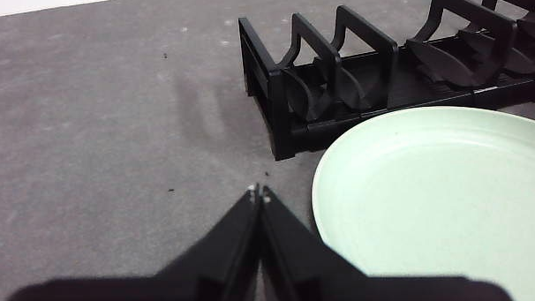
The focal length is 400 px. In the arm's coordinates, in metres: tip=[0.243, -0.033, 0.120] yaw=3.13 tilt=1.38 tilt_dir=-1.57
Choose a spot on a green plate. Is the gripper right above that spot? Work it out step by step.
Green plate: at (429, 199)
Going straight down, the gripper lands: below the picture
Gap right in the picture ≈ 0.107 m
Gap up in the picture ≈ 0.115 m
Picture right, in the arm's axes = (cos(yaw), sin(yaw)) = (cos(3.13), sin(3.13)) = (-1.000, 0.012)
Picture up, in the arm's axes = (-sin(yaw), cos(yaw)) = (-0.012, -1.000)
Move = gap right × picture right + gap up × picture up = 0.107 × (-1.000, 0.012) + 0.115 × (-0.012, -1.000) = (-0.108, -0.114) m
Goal = tip + move = (0.243, -0.033) + (-0.108, -0.114) = (0.135, -0.147) m
Distance to move = √((-0.108)² + (-0.114)²) = 0.157 m
Lined up (within 0.02 m)? 0.157 ≥ 0.02, so no
